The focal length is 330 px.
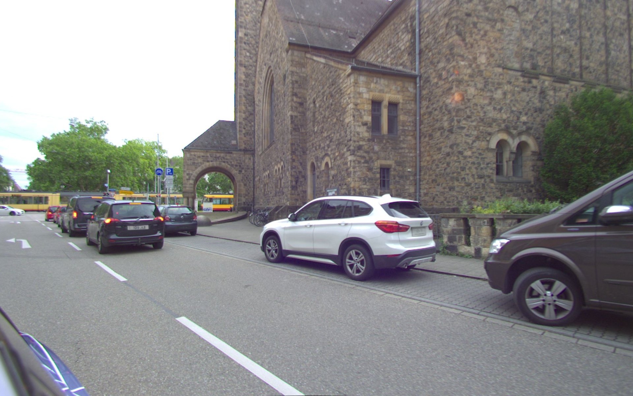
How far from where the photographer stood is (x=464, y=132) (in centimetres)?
1231

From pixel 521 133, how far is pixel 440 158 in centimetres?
341

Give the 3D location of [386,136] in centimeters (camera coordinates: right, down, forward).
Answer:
(321, -253, 1405)

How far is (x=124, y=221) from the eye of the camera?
987cm

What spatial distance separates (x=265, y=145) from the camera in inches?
1210

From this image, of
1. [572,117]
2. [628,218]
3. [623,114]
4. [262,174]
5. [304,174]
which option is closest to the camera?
[628,218]

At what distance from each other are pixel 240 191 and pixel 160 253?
24523mm

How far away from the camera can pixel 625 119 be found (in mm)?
10999

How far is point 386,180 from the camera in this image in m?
16.1

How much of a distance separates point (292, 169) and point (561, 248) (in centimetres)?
1639

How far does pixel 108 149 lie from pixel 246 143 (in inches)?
2249

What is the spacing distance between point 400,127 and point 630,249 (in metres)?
11.6

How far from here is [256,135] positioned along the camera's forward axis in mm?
33861

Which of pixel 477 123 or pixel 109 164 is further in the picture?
pixel 109 164

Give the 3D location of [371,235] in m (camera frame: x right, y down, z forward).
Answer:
(1.07, 0.66, 5.86)

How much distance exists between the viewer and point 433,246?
21.0 feet

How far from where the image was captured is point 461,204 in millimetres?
12191

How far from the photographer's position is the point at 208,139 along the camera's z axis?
34871mm

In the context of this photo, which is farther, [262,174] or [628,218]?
[262,174]

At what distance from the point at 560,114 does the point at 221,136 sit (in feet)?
98.8

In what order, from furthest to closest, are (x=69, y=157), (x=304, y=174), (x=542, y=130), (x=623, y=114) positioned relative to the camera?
1. (x=69, y=157)
2. (x=304, y=174)
3. (x=542, y=130)
4. (x=623, y=114)

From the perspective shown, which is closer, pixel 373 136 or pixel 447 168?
pixel 447 168

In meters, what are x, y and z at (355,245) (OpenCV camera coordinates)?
(0.86, 0.92, 6.41)
